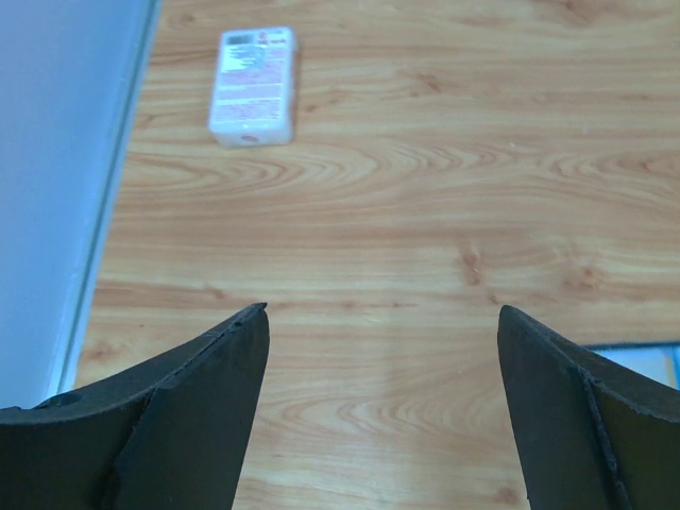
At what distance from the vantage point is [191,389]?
91 millimetres

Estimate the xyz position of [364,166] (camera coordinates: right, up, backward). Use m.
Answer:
(0.023, 0.079, -0.408)

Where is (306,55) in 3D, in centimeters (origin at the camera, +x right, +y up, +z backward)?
(-3.2, 19.6, -45.7)

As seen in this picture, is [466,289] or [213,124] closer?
[466,289]

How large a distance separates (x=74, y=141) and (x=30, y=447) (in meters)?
0.495

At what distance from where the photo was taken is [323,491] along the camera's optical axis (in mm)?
332

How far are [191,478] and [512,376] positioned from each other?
0.085 meters

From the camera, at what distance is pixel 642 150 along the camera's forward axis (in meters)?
0.365

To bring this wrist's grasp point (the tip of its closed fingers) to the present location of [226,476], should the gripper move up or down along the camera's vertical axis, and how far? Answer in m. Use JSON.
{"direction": "down", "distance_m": 0.034}

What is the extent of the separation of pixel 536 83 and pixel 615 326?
0.226 meters

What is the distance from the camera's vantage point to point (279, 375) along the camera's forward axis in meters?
0.364

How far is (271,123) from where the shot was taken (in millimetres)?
406

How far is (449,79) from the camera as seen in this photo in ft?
1.378

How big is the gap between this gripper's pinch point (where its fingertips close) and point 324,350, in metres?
0.224

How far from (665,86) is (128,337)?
51.3 centimetres

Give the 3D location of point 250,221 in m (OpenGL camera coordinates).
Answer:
(-0.077, 0.029, -0.411)

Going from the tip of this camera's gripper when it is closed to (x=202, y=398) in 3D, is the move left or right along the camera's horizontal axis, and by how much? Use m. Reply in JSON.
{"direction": "left", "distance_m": 0.042}

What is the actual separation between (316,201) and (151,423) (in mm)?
338

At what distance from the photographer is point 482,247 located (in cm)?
36.5

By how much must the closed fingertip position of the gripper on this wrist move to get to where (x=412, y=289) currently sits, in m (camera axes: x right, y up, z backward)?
(0.045, -0.009, -0.217)

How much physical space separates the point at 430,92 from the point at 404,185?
97mm

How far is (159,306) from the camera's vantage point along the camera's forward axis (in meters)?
0.402

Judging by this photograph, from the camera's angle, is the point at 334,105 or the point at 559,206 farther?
the point at 334,105

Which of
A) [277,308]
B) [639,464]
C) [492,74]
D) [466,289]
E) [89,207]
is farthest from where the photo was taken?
[89,207]

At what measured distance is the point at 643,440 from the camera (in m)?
0.061

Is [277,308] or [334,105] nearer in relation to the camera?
[277,308]

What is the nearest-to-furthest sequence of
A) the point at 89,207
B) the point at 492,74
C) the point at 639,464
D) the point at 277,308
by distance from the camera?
1. the point at 639,464
2. the point at 277,308
3. the point at 492,74
4. the point at 89,207
